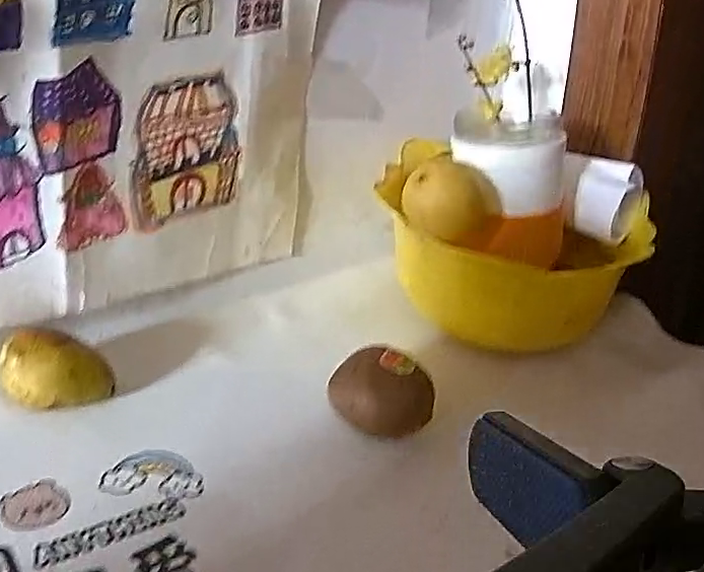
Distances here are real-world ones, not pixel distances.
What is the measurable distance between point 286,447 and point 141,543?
0.112m

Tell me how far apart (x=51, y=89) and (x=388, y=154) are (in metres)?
0.290

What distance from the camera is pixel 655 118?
58.2 cm

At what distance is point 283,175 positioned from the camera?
0.554 m

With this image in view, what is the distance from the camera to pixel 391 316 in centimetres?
58.3

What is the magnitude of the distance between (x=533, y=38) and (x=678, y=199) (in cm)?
21.3

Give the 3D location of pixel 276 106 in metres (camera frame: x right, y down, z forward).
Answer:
(-0.052, -0.126, 0.522)

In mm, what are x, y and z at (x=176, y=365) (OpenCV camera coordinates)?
(-119, 55, 509)

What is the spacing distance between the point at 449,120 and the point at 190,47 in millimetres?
255

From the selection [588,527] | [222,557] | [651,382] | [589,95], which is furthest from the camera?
[589,95]

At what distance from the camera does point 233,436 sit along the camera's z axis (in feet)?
1.501

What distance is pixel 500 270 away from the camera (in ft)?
1.567

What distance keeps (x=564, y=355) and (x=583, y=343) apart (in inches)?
1.03

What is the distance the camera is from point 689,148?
2.109 ft

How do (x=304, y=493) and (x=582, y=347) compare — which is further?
(x=582, y=347)

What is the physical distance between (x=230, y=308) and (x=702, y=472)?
36.2cm

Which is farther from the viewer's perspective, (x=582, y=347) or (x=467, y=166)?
(x=582, y=347)

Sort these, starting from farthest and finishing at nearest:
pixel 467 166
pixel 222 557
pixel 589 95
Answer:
pixel 589 95 → pixel 467 166 → pixel 222 557

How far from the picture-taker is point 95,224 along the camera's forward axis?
470mm

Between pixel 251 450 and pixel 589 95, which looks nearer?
pixel 251 450

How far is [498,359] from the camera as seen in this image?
547 millimetres

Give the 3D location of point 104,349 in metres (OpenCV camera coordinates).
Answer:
(-0.171, 0.046, 0.509)

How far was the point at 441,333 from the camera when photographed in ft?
1.862
